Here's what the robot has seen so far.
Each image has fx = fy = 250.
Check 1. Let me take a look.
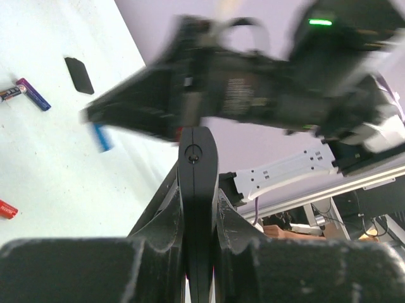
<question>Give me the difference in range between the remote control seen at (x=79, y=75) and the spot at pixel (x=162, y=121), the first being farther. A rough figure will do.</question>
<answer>181 mm</answer>
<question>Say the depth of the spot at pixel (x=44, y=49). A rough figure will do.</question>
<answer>348 mm</answer>
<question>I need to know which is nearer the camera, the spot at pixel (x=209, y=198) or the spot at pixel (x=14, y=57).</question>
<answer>the spot at pixel (x=209, y=198)</answer>
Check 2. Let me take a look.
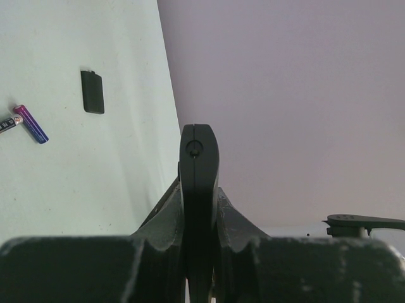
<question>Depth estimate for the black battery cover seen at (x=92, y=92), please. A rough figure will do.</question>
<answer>347 mm</answer>
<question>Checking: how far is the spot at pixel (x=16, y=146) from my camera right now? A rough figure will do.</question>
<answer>238 mm</answer>
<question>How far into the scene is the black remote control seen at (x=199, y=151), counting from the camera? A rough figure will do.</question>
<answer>89 mm</answer>
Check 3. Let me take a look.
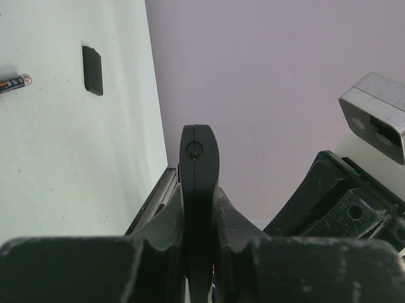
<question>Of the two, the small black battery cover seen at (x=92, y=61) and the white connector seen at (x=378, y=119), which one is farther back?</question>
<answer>the small black battery cover</answer>
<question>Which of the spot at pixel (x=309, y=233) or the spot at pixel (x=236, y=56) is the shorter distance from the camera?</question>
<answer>the spot at pixel (x=309, y=233)</answer>
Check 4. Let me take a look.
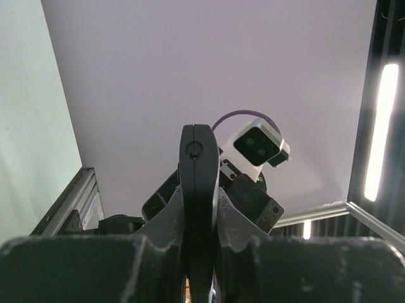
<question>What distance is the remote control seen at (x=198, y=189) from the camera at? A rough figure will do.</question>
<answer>84 mm</answer>
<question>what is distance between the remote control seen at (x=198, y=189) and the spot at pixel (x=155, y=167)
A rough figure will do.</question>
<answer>719 mm</answer>
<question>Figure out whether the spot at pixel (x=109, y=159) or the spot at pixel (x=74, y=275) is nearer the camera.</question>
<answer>the spot at pixel (x=74, y=275)</answer>
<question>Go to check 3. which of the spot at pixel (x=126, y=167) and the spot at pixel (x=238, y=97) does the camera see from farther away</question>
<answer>the spot at pixel (x=238, y=97)</answer>
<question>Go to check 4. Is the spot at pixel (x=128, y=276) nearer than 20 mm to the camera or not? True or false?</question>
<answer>false</answer>
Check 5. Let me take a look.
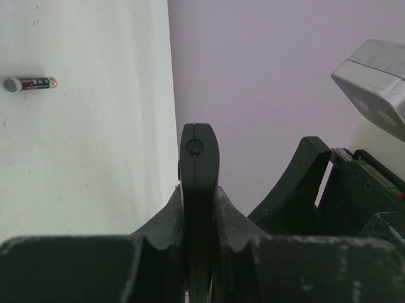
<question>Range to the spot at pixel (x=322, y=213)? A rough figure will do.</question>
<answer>157 mm</answer>
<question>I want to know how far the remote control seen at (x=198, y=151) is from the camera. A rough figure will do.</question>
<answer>87 mm</answer>
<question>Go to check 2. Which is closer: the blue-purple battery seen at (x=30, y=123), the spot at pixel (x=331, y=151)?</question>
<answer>the blue-purple battery seen at (x=30, y=123)</answer>
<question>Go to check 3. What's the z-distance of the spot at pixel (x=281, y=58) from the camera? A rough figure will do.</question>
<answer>682 mm</answer>
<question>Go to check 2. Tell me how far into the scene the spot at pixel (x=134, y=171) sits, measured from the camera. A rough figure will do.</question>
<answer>454 mm</answer>
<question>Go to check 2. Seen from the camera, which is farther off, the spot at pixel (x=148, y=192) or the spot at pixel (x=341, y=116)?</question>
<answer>the spot at pixel (x=341, y=116)</answer>
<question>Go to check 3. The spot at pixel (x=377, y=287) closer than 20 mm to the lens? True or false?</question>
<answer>false</answer>
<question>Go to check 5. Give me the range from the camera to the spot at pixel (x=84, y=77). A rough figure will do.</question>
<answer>265 mm</answer>
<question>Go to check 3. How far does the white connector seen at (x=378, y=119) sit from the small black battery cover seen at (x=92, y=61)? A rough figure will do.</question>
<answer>322 mm</answer>
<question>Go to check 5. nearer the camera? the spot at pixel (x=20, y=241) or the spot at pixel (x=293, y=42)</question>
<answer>the spot at pixel (x=20, y=241)</answer>
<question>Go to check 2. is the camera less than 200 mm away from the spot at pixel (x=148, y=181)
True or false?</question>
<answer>false</answer>
